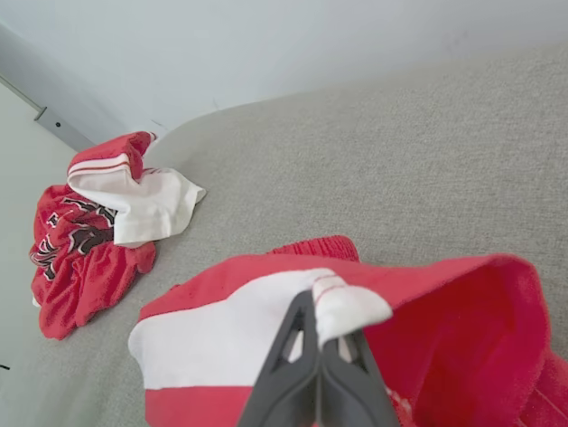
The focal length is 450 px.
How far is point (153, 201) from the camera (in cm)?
41.7
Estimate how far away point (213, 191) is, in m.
0.46
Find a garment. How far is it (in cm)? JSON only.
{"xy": [151, 195], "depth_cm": 42.1}
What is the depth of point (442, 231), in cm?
25.7
